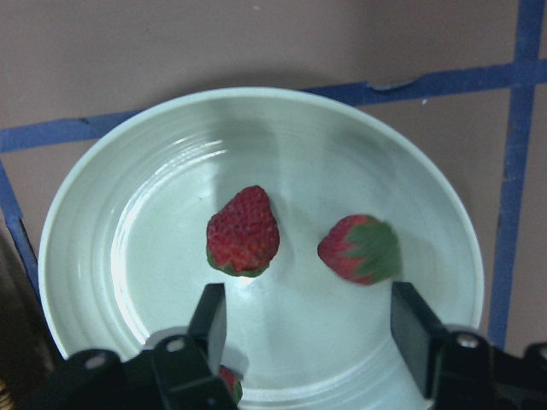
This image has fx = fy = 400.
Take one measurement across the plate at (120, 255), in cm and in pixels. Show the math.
Real size ≈ 18.6 cm
Edge pixels: (39, 248), (479, 248)
Size in pixels = 479 − 39 = 440 px
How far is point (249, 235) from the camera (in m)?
0.161
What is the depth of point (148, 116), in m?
0.150
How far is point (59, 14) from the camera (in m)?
0.161
